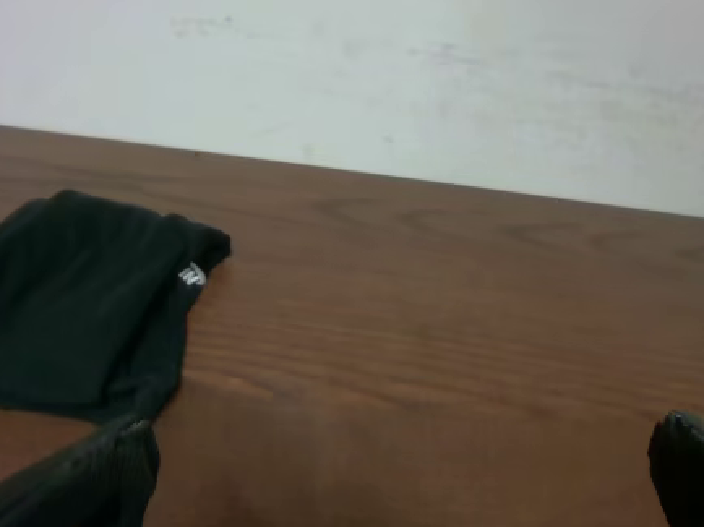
Input: How much lateral travel brings the tool tip in line with the black garment at (42, 326)?
1: 21 cm to the left
2: 21 cm to the right
Output: 1
Input: gripper pushed 30 cm where it points... still short of the black garment at (42, 326)?
1: Yes
2: No
Output: 2
